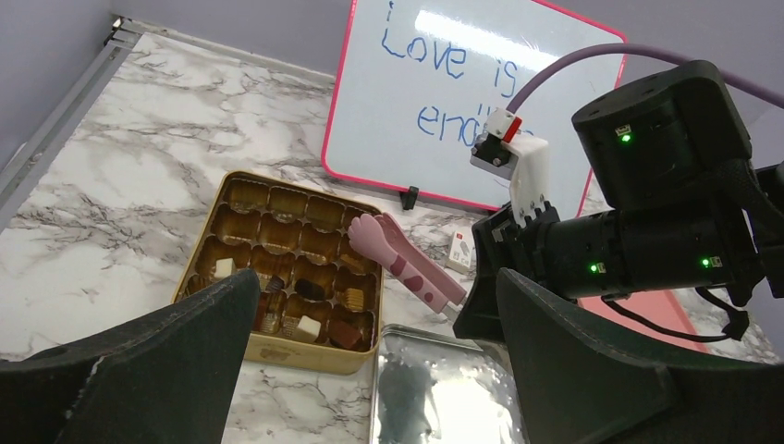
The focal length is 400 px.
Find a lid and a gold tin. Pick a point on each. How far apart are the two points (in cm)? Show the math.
Lid: pixel (445, 392), depth: about 42.3 cm
Gold tin: pixel (275, 224), depth: about 42.4 cm
Gap across the image: about 25.3 cm
Depth gap = 42.4 - 42.3 = 0.1 cm
Total distance = sqrt(gap across the image^2 + depth gap^2) = sqrt(25.3^2 + 0.1^2) = 25.3 cm
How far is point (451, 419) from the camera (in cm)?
40.8
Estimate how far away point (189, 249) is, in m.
0.42
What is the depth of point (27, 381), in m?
0.06
